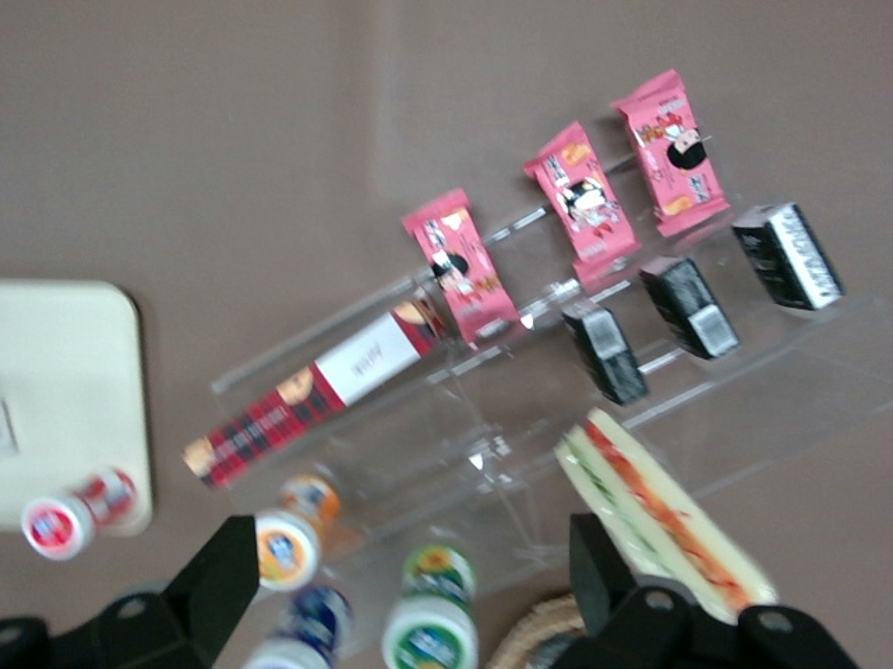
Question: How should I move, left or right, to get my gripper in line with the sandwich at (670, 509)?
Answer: right

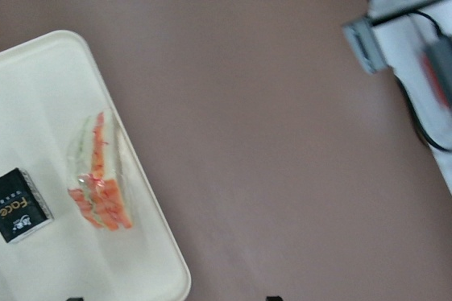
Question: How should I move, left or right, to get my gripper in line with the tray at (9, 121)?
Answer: left

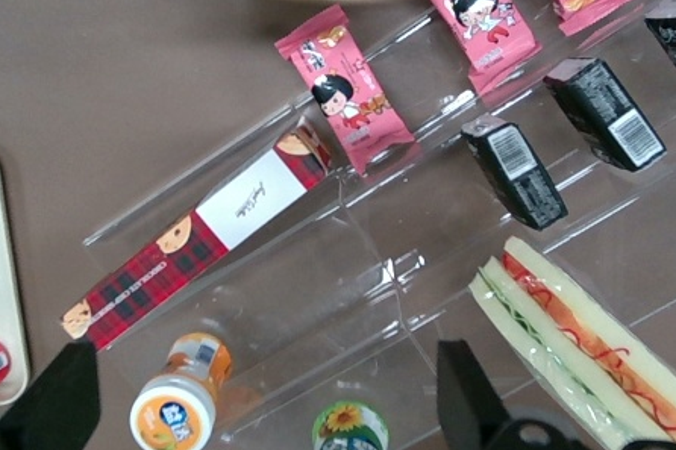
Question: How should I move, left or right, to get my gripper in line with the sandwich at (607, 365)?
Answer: right

